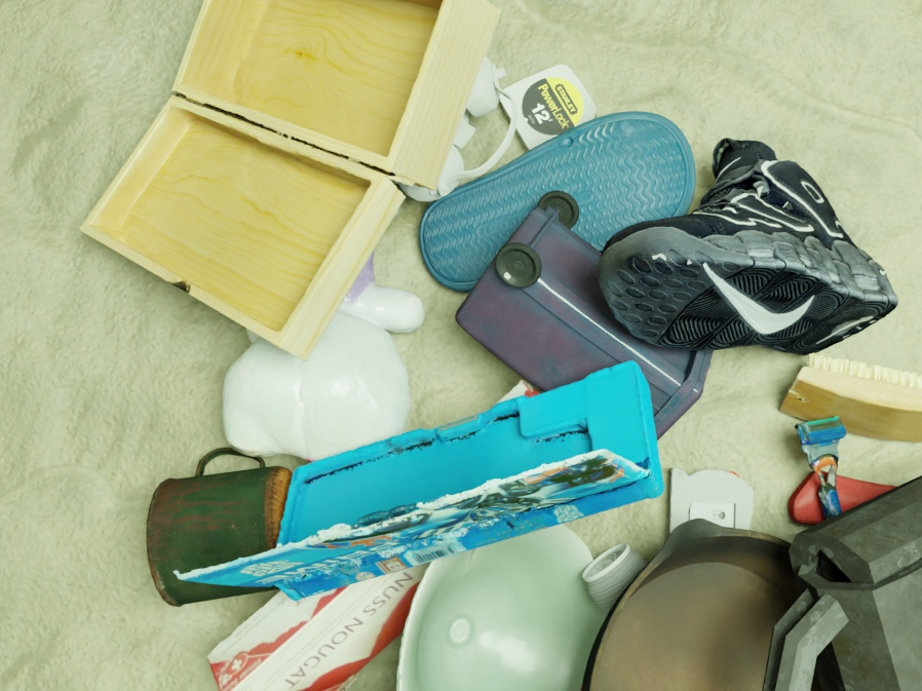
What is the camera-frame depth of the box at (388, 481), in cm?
54.1
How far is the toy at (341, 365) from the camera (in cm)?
66.4
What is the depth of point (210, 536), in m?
0.60
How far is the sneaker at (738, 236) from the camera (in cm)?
62.6
